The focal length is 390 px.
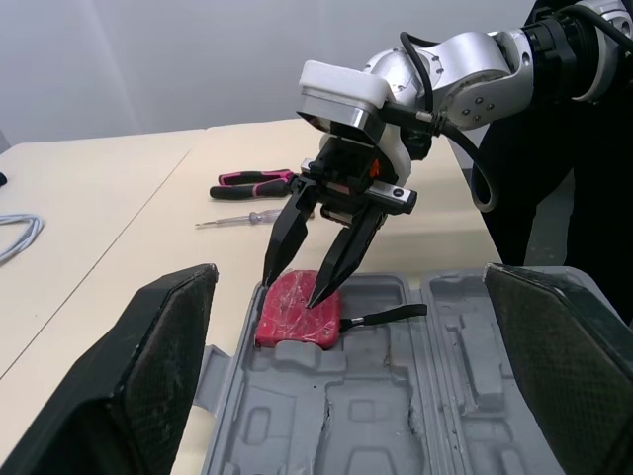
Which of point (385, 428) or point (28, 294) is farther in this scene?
point (28, 294)

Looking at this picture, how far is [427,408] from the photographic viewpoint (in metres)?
0.216

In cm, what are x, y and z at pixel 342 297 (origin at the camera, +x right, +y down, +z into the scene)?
(2.0, 4.7, 30.4)

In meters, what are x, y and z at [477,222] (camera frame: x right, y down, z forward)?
(0.154, -0.014, 0.375)

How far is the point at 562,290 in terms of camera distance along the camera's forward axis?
0.239 ft

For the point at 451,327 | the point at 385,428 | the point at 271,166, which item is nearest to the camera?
the point at 385,428

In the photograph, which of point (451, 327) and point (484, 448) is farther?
point (451, 327)

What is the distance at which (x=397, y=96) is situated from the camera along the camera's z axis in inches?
10.16

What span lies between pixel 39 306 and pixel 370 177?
1.048ft

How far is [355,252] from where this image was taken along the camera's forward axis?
0.767ft

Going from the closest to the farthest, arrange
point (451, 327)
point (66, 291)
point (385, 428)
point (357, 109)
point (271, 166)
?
point (357, 109), point (385, 428), point (451, 327), point (66, 291), point (271, 166)

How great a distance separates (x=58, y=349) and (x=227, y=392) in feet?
0.539

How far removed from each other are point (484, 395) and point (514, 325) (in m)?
0.158

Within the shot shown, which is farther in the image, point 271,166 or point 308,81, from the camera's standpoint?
point 271,166

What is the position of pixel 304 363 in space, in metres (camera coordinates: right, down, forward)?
(-0.008, 0.082, 0.251)

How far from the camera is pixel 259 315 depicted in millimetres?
295

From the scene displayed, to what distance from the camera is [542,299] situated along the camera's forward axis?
76 mm

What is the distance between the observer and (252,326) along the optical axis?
0.282 metres

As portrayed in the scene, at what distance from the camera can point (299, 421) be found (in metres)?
0.225

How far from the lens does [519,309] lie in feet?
0.276

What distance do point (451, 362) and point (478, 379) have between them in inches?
0.69

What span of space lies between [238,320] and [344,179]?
0.477 ft

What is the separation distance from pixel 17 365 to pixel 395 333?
285 millimetres
